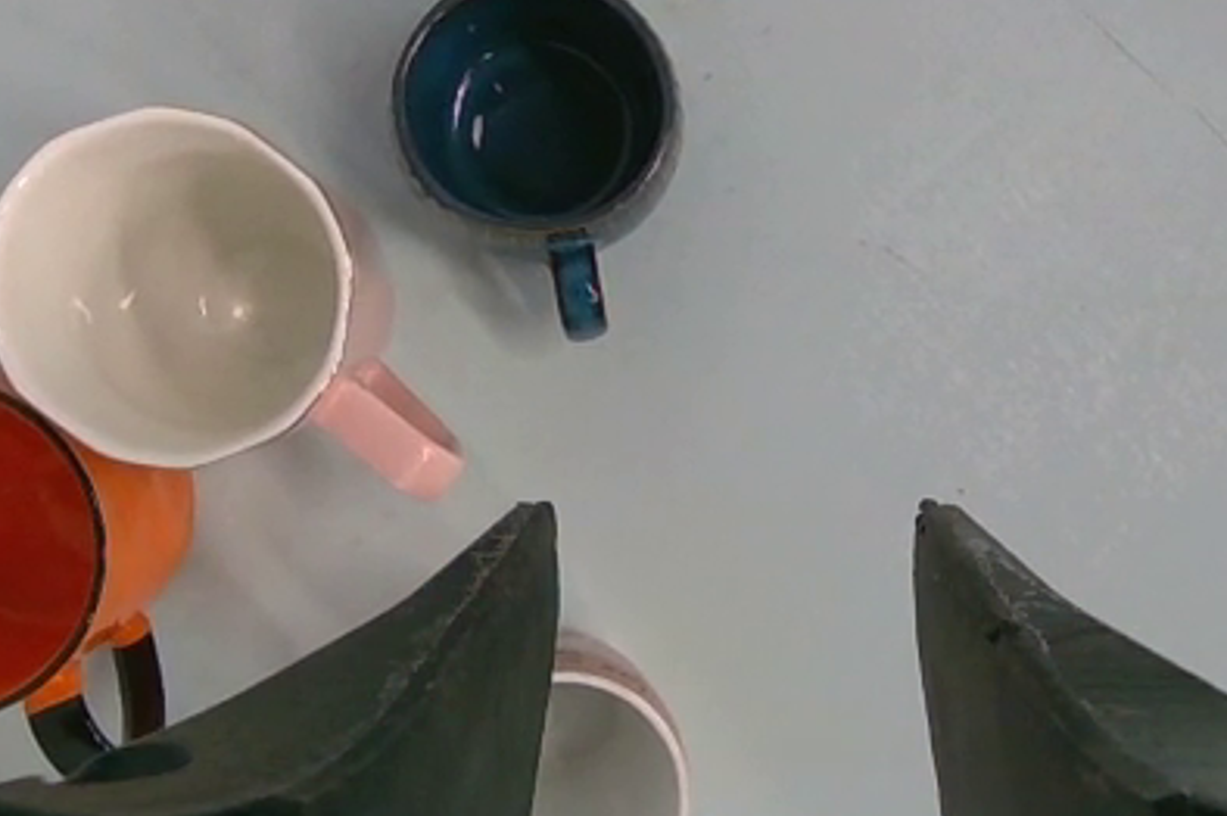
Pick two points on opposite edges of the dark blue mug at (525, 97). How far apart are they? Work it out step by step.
Physical size ~ 8.0 cm
Edge pixels: (436, 8), (641, 213)
Size in the image = sqrt((641 - 436)**2 + (213 - 8)**2) = 290 px
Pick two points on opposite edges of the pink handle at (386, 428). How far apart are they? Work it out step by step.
Physical size ~ 3.8 cm
Edge pixels: (337, 379), (445, 487)
Size in the image = sqrt((445 - 337)**2 + (487 - 379)**2) = 153 px
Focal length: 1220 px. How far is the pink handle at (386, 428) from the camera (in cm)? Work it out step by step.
Distance from the camera = focal length * physical size / size in the image = 1220 * 3.8 / 153 = 30.3 cm
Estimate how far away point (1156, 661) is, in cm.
9.5
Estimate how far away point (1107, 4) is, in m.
0.42
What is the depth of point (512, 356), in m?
0.40
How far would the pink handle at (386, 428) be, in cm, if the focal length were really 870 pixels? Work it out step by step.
Distance from the camera = focal length * physical size / size in the image = 870 * 3.8 / 153 = 21.6 cm
